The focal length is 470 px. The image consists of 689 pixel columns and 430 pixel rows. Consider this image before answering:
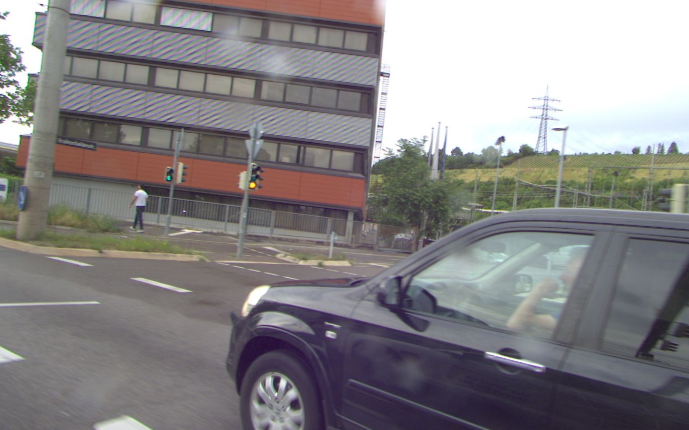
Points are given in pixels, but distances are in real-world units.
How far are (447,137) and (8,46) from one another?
956 inches

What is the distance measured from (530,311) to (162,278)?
801 cm

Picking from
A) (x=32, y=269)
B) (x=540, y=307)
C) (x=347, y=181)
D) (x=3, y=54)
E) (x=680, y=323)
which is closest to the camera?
(x=680, y=323)

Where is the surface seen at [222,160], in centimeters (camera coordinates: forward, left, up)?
(3209, 806, 347)

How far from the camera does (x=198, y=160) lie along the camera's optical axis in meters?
32.2

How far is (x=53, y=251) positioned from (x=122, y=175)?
75.0 feet

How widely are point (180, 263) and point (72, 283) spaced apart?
5.03m

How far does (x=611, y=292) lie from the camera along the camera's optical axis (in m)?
2.07

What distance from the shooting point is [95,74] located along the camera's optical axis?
33246 mm

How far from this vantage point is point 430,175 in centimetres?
3029

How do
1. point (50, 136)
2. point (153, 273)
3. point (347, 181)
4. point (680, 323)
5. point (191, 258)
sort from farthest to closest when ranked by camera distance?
point (347, 181) > point (191, 258) > point (50, 136) > point (153, 273) > point (680, 323)

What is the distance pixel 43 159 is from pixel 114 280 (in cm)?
548

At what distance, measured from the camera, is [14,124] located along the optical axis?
20.0 metres

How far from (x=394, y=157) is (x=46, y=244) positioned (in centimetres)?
2363

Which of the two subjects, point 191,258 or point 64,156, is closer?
point 191,258

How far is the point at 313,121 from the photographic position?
31928 millimetres

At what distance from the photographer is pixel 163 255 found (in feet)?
43.3

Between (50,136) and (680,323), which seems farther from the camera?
(50,136)

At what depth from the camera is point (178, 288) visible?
8.65m

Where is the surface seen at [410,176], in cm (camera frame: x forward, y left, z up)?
(3051, -428, 237)

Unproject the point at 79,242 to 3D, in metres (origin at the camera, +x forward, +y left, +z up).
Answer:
(13.11, 7.03, -0.70)

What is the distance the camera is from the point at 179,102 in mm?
32384

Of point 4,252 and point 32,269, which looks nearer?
point 32,269
